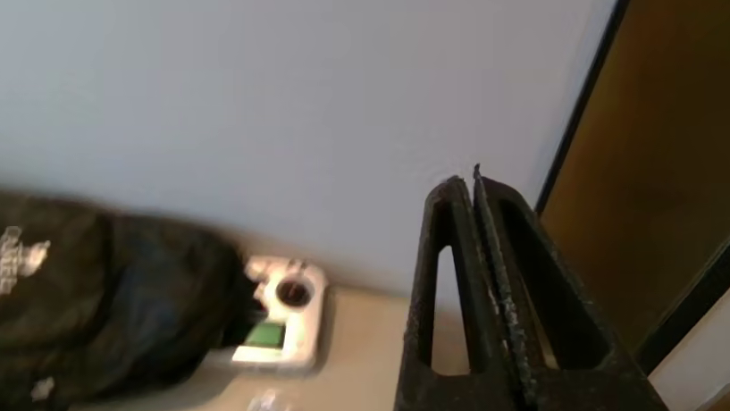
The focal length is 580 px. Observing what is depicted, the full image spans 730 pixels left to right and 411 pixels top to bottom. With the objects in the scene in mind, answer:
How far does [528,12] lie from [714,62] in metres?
0.184

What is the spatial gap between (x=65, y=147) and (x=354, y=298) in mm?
438

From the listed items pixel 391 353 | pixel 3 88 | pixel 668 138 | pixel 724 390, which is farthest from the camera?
pixel 724 390

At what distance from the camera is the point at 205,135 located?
0.697 meters

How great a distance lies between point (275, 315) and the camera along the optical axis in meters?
0.795

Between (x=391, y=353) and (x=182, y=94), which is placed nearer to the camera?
(x=182, y=94)

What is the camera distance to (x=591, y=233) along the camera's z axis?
73.6 cm

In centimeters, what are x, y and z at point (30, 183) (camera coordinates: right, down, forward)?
(-46.9, -3.0, 82.8)

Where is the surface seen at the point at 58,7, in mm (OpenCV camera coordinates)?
(-308, -199, 597)

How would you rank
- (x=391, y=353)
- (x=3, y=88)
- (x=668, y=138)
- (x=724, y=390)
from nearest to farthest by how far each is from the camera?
(x=668, y=138) < (x=3, y=88) < (x=391, y=353) < (x=724, y=390)

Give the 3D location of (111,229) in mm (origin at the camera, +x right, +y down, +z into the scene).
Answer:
(-346, 33, 801)

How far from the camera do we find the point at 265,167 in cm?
71.8

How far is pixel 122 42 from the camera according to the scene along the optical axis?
2.016ft

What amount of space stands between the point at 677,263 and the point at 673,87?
0.313 m

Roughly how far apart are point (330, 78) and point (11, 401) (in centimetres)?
53.7

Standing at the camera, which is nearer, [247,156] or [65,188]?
[247,156]

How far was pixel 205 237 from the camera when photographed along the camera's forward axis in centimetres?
79.1

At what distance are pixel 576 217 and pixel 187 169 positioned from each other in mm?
498

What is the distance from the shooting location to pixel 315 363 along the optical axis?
79.5 centimetres

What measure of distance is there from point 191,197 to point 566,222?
495mm

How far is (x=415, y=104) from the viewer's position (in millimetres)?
606

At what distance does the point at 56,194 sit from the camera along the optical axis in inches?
32.91

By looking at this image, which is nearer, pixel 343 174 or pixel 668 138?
pixel 668 138
